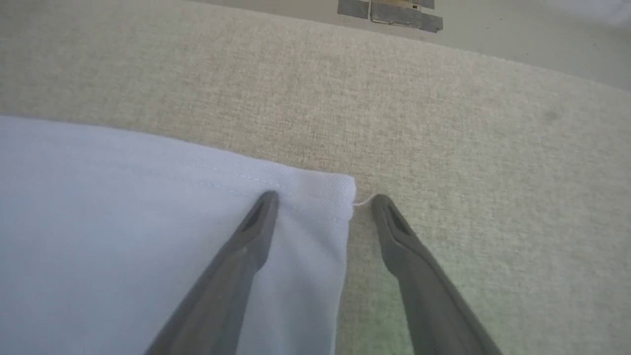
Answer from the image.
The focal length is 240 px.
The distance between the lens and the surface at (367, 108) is 0.119 m.
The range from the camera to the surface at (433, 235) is 0.107 m.
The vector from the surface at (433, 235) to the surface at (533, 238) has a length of 0.048 m.
